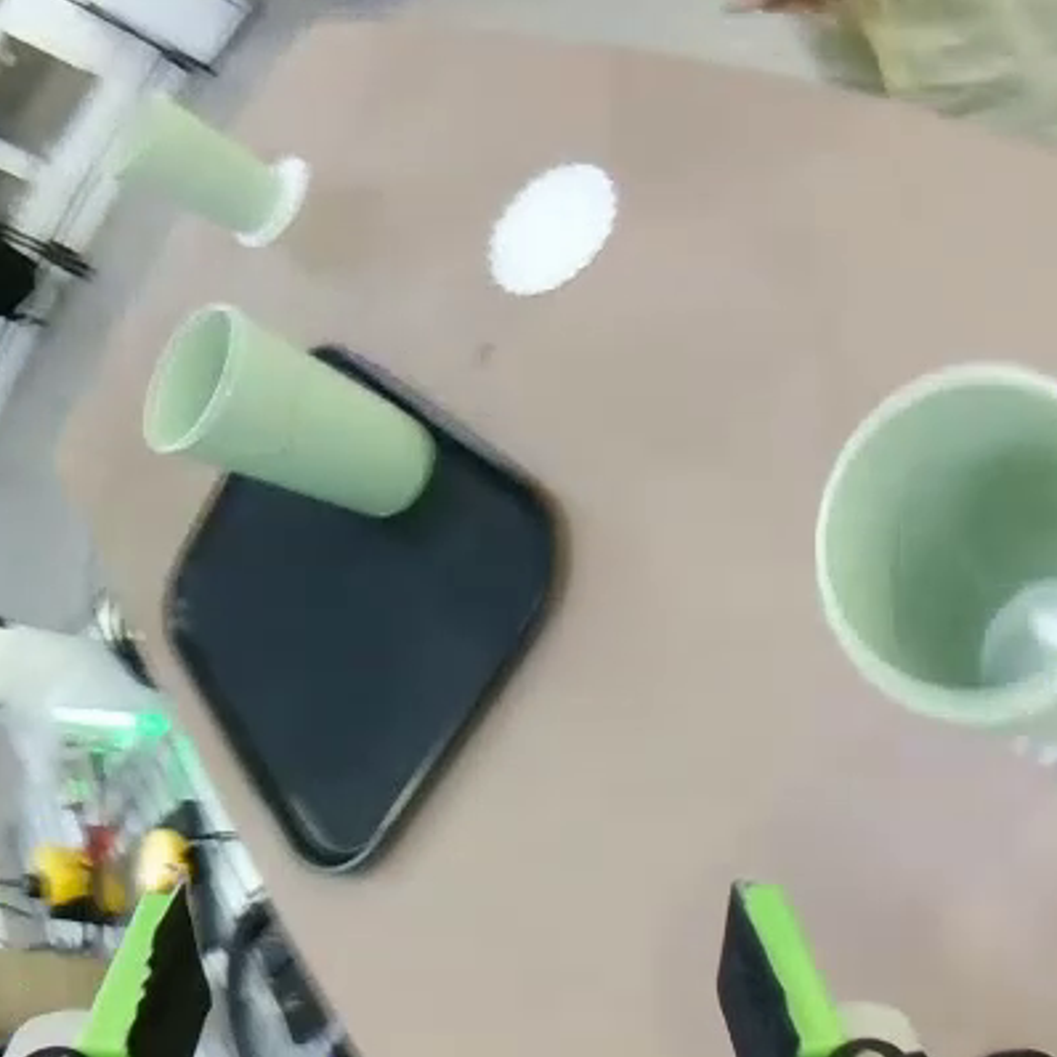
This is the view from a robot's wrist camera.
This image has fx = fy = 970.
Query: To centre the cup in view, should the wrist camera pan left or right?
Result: left
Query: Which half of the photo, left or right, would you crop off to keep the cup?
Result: right
